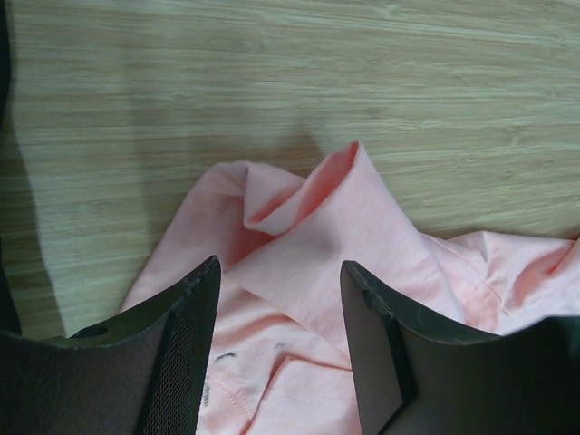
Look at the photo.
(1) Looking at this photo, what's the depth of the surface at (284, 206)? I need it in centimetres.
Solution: About 14.4 centimetres from the camera.
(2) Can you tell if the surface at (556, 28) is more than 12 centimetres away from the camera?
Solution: Yes.
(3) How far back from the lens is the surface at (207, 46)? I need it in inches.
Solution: Depth: 5.5 inches.
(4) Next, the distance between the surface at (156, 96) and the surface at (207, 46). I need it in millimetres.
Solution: That's roughly 28 millimetres.
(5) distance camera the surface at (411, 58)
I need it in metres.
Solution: It's 0.174 metres away.
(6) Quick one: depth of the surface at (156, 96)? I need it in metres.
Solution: I'd estimate 0.138 metres.
